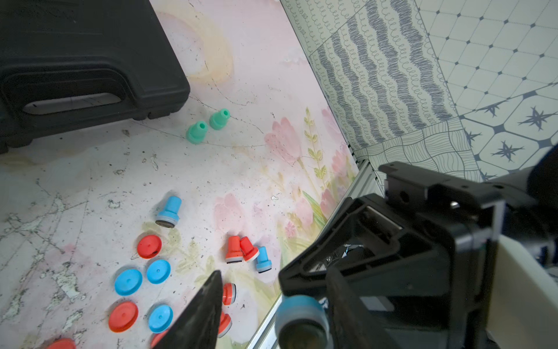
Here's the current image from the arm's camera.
What depth does the camera see the spot at pixel <482, 88> at? Answer in a sentence.

From the viewpoint of this photo, the spot at pixel <482, 88> is 45.7 centimeters away.

How far is the spot at pixel <501, 75> away from the spot at pixel <348, 306>? Answer in a sentence.

The Euclidean distance from the spot at pixel <501, 75> to the spot at pixel <348, 306> measures 64.1 centimeters.

Which object lies further away from the lens, the spot at pixel <179, 204> or the spot at pixel <368, 157>? Answer in a sentence.

Of the two, the spot at pixel <179, 204> and the spot at pixel <368, 157>, the farther is the spot at pixel <368, 157>.

Depth reading at the spot at pixel <318, 181>? Answer in a sentence.

Relative to the camera, the spot at pixel <318, 181> sits at a depth of 50.0 centimeters.

Need depth of the spot at pixel <501, 75> from the camera. Answer in a sentence.

The camera is separated from the spot at pixel <501, 75> by 43.0 centimeters.

What is the distance between the camera and the spot at pixel <348, 306>? Answer in a sentence.

Along the camera's viewing axis, the spot at pixel <348, 306> is 7.1 centimeters out.

What's the depth to the spot at pixel <258, 265>? Answer in a sentence.

The spot at pixel <258, 265> lies at roughly 32.6 centimeters from the camera.

